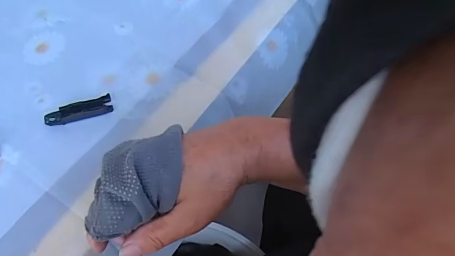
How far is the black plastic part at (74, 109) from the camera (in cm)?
36.0
